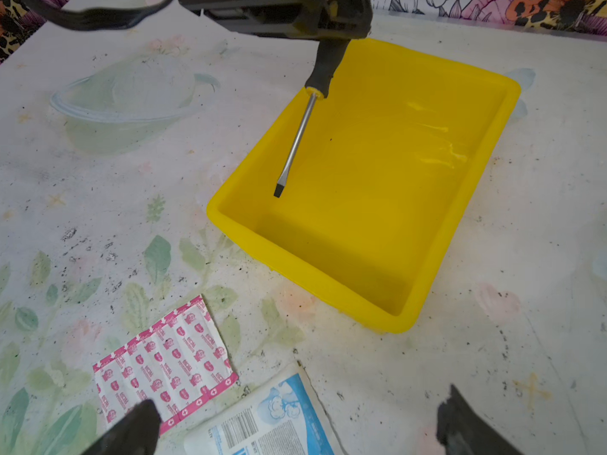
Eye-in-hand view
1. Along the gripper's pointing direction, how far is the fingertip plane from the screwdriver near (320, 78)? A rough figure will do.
0.16 m
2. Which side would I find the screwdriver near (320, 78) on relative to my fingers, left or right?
Right
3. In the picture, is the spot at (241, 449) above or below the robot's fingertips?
Below
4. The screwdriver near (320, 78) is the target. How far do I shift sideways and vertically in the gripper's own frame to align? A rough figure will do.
Right 0.02 m; up 0.10 m
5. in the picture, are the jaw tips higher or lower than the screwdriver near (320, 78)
Lower
